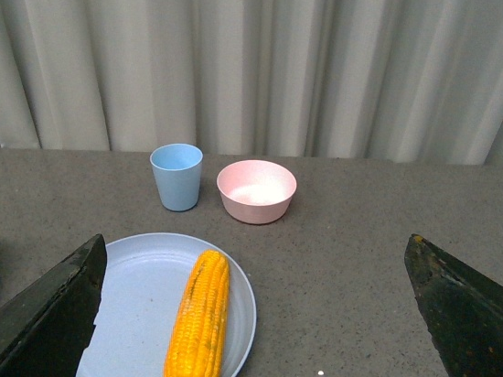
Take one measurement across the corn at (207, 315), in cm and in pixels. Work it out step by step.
Real span ≈ 4.7 cm
Edge pixels: (178, 311), (226, 318)
Span in pixels = √((226 - 178)² + (318 - 311)²) = 49 px
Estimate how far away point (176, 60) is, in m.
0.632
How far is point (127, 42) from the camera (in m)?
0.616
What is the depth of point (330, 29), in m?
0.626
